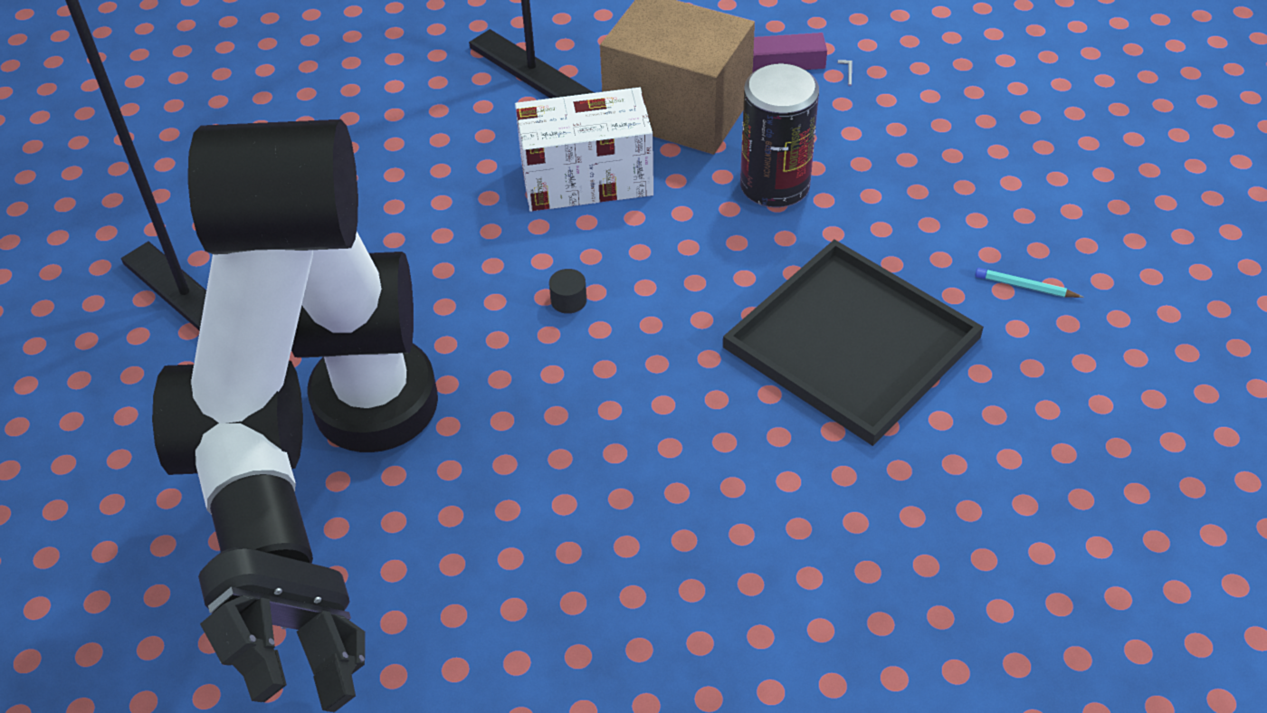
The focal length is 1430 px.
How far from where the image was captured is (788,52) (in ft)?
4.754

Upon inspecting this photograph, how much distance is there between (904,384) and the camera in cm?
119.6

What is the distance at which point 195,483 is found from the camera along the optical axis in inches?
45.31

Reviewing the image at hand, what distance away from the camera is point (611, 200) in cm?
134.9

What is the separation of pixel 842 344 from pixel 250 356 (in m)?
0.517

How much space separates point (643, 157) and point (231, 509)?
1.776 ft

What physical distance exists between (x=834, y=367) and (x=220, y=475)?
1.694 ft

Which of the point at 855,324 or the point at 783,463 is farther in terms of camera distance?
the point at 855,324

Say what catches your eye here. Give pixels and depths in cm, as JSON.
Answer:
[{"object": "tray", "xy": [852, 340], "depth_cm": 122.8}]

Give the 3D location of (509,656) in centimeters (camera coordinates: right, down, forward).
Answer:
(-9.1, 21.9, 104.4)

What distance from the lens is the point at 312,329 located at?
3.506 feet

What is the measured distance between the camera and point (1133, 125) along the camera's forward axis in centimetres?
140.2

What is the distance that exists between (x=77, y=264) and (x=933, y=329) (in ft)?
2.541

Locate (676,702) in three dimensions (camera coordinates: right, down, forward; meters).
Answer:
(0.031, 0.246, 1.017)

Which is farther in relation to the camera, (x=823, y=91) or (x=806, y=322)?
(x=823, y=91)

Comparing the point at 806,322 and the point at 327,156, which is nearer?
the point at 327,156

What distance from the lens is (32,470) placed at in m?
1.164

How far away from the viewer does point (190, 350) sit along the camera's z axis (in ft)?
4.077
